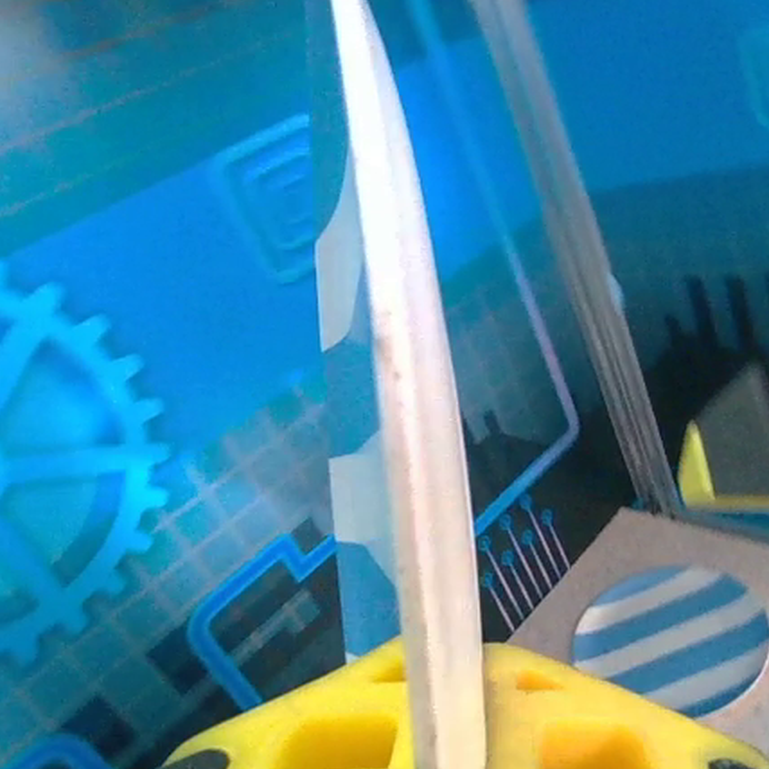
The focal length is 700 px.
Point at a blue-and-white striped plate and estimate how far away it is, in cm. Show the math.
Pixel: (681, 636)
Endpoints: (599, 599), (762, 669)
Span in the image = sqrt((762 - 599)^2 + (669 - 599)^2) = 177 px
Actual span ≈ 19.1 cm
Depth = focal length * actual span / span in the image = 700 * 19.1 / 177 = 75.5 cm
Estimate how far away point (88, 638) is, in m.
0.524
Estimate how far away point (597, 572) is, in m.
0.850
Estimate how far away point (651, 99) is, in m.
0.637
